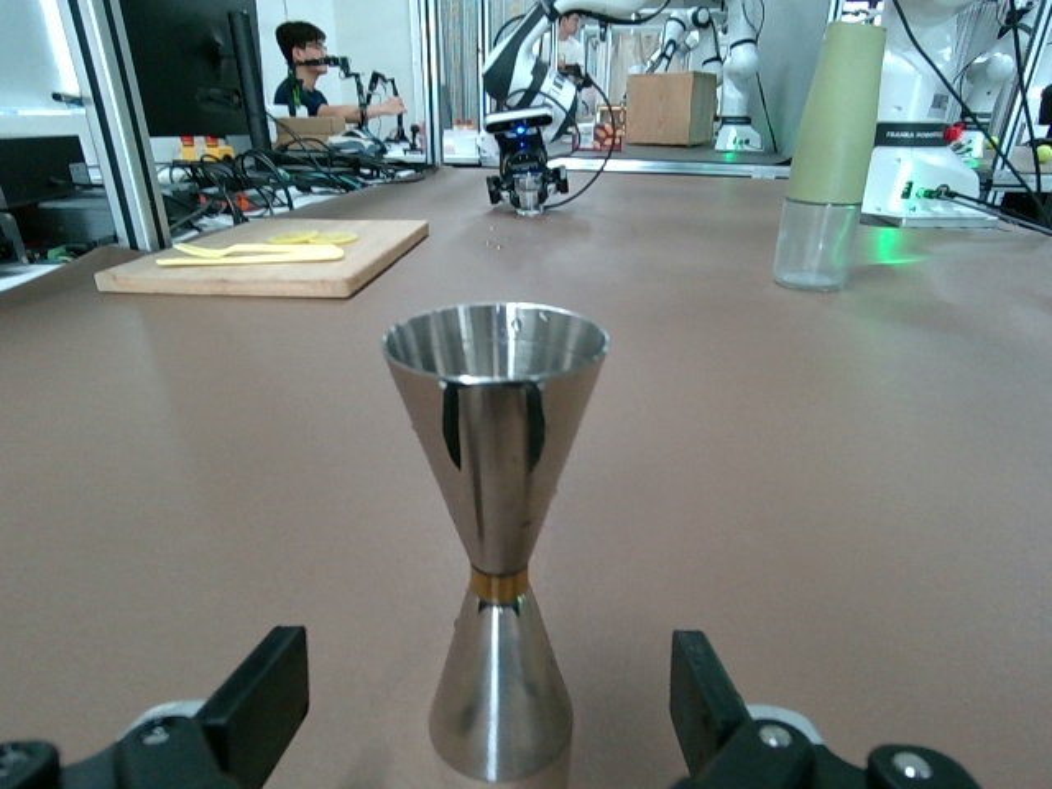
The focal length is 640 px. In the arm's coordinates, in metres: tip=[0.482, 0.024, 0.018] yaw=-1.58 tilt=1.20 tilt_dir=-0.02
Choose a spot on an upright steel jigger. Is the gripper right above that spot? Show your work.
Upright steel jigger: at (497, 544)
Spot straight below the gripper: (492, 641)
Offset right in the picture ≈ 0.003 m
Offset up in the picture ≈ -0.007 m (as if seen from straight overhead; perspective puts the point's pixel above the landing spot)
Picture right, in the arm's axes = (cos(yaw), sin(yaw)) = (cos(-1.58), sin(-1.58)) = (-0.009, -1.000)
Picture up, in the arm's axes = (-sin(yaw), cos(yaw)) = (1.000, -0.009)
Move = offset right · picture right + offset up · picture up = 0.003 · (-0.009, -1.000) + (-0.007) · (1.000, -0.009) = (-0.007, -0.003) m
Goal = tip + move = (0.482, 0.024) + (-0.007, -0.003) = (0.475, 0.021) m
Distance to move = √((-0.007)² + (-0.003)²) = 0.008 m
Lined up (within 0.02 m)? 0.008 < 0.02, so yes
